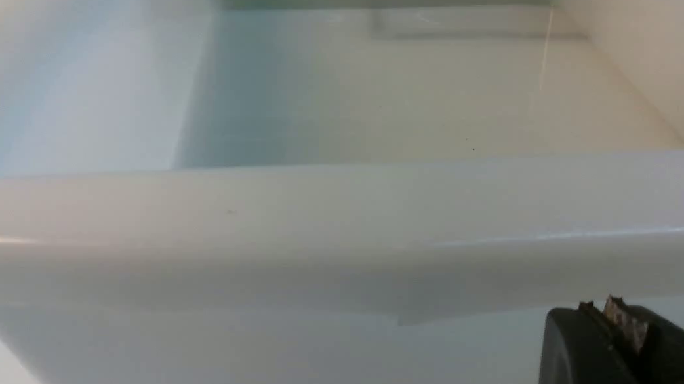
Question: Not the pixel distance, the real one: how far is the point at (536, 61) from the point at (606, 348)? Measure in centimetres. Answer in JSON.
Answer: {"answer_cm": 44.2}

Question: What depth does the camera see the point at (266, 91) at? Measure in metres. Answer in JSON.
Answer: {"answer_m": 0.472}

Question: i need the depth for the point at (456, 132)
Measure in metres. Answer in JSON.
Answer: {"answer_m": 0.422}

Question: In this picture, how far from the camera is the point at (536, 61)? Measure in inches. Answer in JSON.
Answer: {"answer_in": 19.7}

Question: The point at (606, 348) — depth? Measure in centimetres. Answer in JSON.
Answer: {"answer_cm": 9.8}

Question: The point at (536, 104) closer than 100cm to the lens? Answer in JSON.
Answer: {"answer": true}

